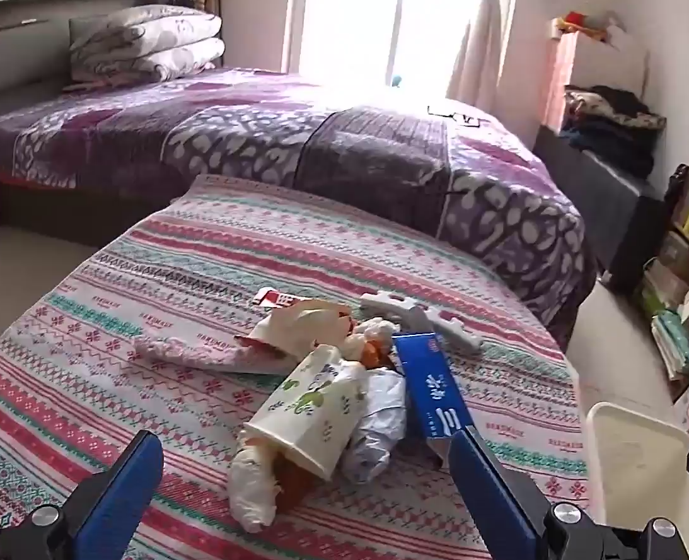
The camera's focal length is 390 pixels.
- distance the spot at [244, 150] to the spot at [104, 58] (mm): 1337
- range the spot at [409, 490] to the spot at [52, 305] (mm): 407
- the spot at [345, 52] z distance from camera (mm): 2418
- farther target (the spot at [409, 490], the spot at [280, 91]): spot at [280, 91]
